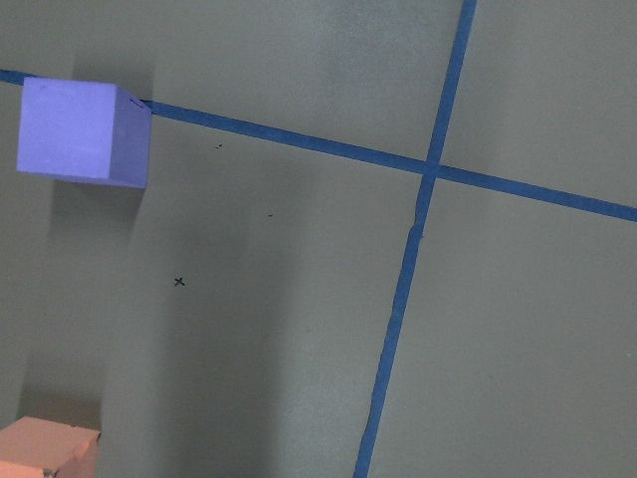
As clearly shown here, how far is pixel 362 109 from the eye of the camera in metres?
0.346

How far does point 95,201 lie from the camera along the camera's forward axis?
347 mm

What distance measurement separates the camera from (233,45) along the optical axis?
345 millimetres

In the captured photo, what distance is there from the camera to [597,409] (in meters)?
0.348

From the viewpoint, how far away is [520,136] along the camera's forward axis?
346mm

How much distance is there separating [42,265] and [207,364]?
0.479 feet

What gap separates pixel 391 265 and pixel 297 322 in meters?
0.083

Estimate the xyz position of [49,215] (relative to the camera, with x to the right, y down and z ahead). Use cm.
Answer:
(-20.4, -1.7, 34.7)

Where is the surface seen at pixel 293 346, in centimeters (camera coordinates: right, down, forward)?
(-2.0, 8.2, 34.8)

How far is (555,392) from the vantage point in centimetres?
34.8

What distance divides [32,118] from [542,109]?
353 millimetres

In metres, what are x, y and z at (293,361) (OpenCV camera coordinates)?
(-0.020, 0.094, 0.348)

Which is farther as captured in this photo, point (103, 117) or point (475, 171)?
point (475, 171)

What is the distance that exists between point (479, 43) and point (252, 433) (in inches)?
13.40

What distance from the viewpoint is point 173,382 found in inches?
13.71

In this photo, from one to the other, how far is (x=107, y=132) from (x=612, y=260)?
1.206 ft

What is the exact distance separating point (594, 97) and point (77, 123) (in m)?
0.365

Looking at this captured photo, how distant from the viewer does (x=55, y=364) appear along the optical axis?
1.142ft

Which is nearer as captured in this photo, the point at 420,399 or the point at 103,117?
the point at 103,117

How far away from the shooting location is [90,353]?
0.348 metres

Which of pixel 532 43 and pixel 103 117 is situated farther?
pixel 532 43
